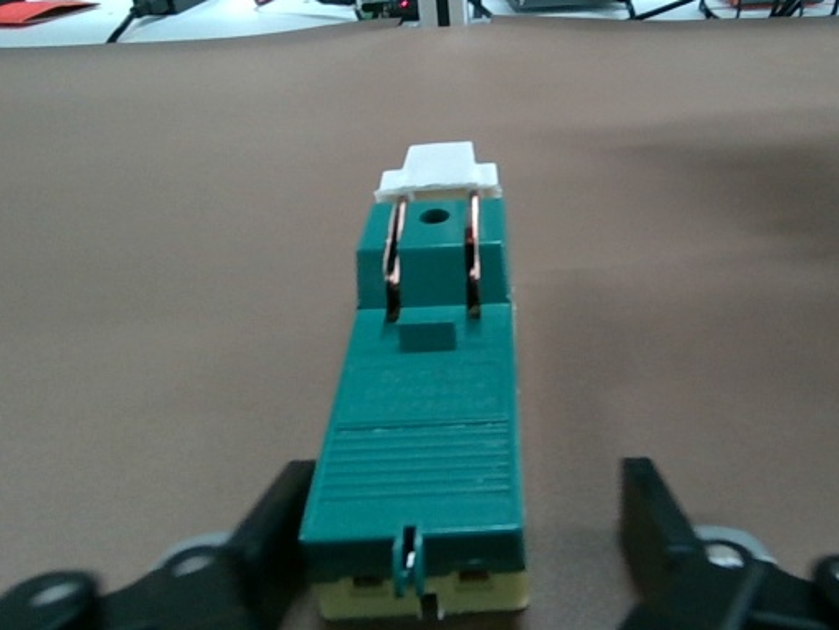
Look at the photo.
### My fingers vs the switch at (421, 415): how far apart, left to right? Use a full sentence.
The arm's lateral step to align the jaws with the switch at (421, 415) is 1.0cm left.

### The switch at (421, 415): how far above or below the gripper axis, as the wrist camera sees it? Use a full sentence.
The up/down move of the end effector in its own frame that lines it up with the switch at (421, 415) is 2.7cm up.

